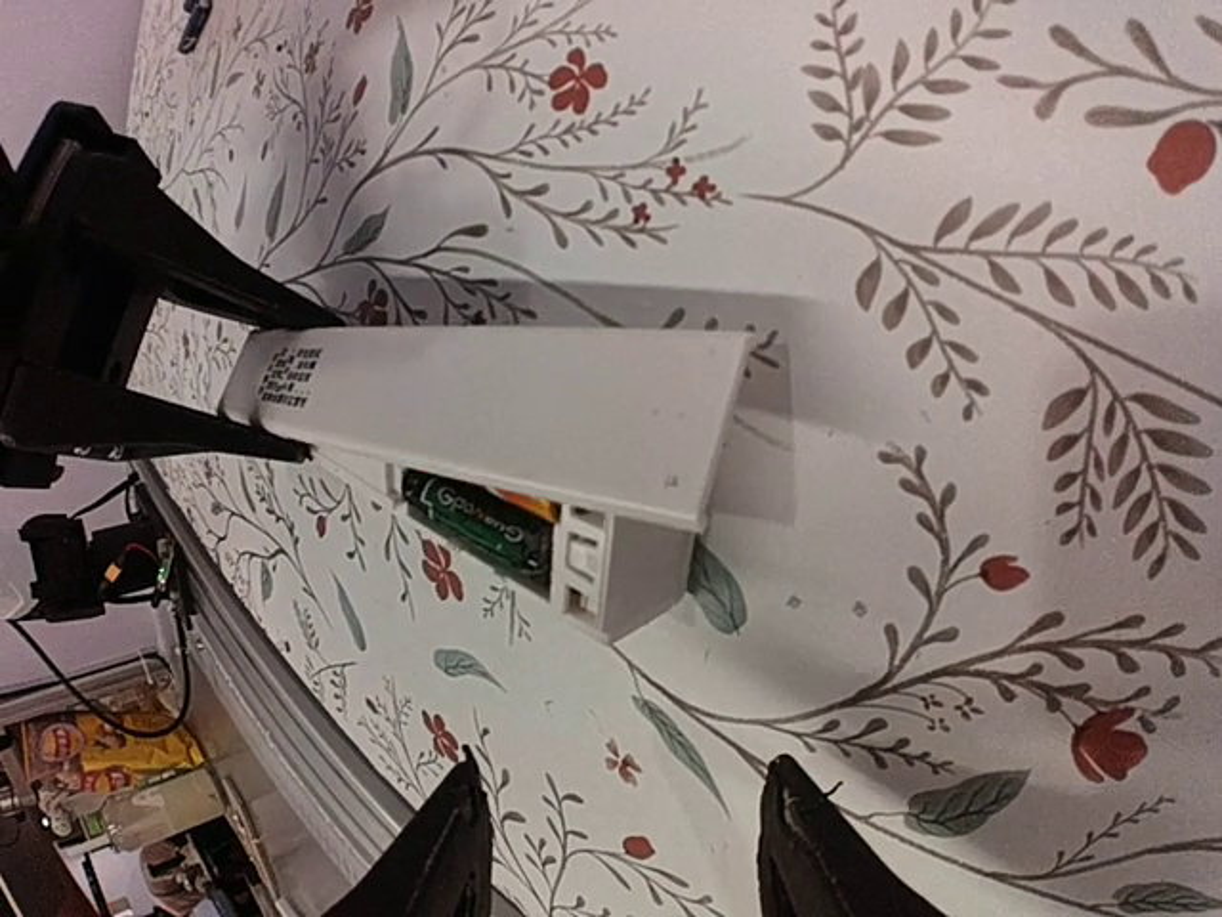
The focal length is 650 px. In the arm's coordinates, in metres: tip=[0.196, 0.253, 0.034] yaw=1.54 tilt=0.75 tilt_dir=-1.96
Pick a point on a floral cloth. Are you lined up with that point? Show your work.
Floral cloth: at (948, 201)
Spot straight below the gripper: (720, 710)
Gap right in the image: about 0.035 m
Gap up in the image: about 0.087 m
Image right, in the arm's axes = (cos(yaw), sin(yaw)) = (cos(1.54), sin(1.54)) = (0.031, 1.000)
Image up, in the arm's axes = (-sin(yaw), cos(yaw)) = (-1.000, 0.031)
Move = gap right * image right + gap up * image up = 0.035 * (0.031, 1.000) + 0.087 * (-1.000, 0.031) = (-0.086, 0.038) m
Goal = tip + move = (0.196, 0.253) + (-0.086, 0.038) = (0.110, 0.291) m
Length of the move = sqrt((-0.086)^2 + 0.038^2) = 0.094 m
Lined up (within 0.02 m)? 0.094 >= 0.02, so no
